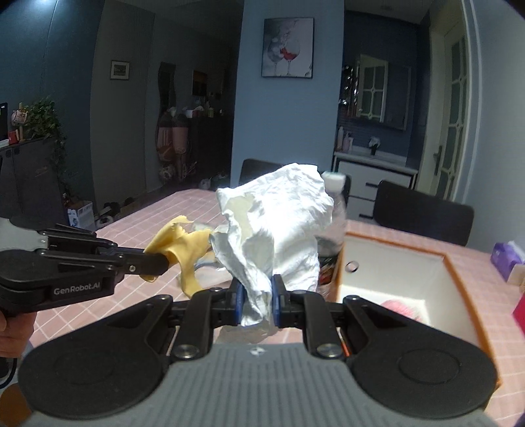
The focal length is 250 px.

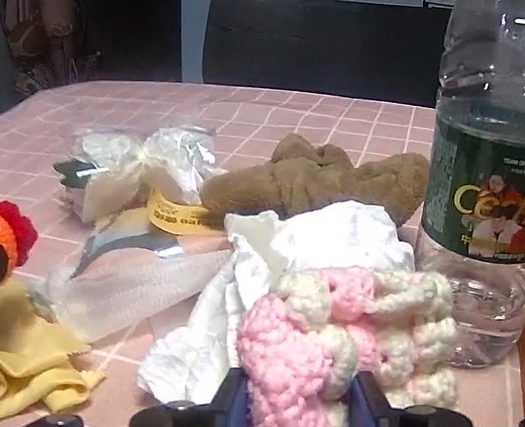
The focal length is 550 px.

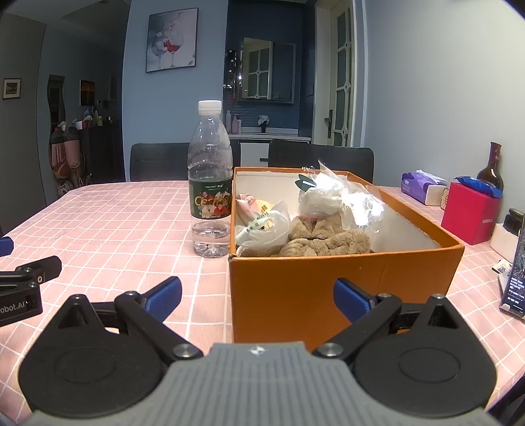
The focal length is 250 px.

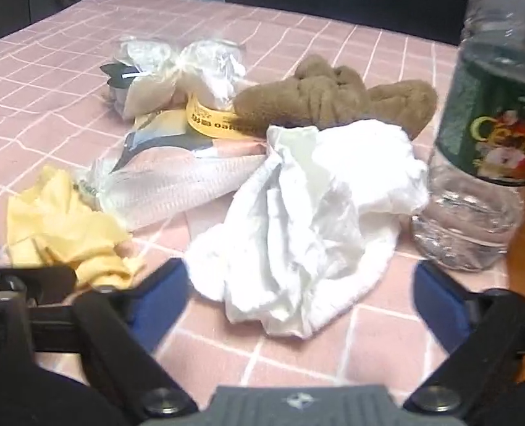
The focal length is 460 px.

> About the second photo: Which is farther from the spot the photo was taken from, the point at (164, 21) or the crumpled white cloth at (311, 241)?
The farther one is the point at (164, 21).
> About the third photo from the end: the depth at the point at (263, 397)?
Estimated at 14 cm.
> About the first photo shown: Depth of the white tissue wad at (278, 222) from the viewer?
Approximately 14 cm.
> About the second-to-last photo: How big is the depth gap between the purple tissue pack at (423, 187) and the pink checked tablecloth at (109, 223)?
19 cm more distance.
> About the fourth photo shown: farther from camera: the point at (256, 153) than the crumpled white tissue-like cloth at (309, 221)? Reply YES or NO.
YES
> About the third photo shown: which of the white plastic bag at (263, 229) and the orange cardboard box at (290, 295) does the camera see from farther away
The white plastic bag, it's more distant.
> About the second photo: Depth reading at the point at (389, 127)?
Its depth is about 56 cm.
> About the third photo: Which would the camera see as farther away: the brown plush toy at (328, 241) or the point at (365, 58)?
The point at (365, 58), I'd say.
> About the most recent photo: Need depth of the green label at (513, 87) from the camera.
The camera is 17 cm from the green label at (513, 87).
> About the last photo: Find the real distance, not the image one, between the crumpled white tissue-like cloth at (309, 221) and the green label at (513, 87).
About 11 cm, straight-line.
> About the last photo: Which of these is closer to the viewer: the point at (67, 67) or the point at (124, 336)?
The point at (124, 336) is closest.
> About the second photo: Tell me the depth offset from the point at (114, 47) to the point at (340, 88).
Something like -233 cm.
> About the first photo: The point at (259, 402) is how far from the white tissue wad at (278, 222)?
About 11 cm.
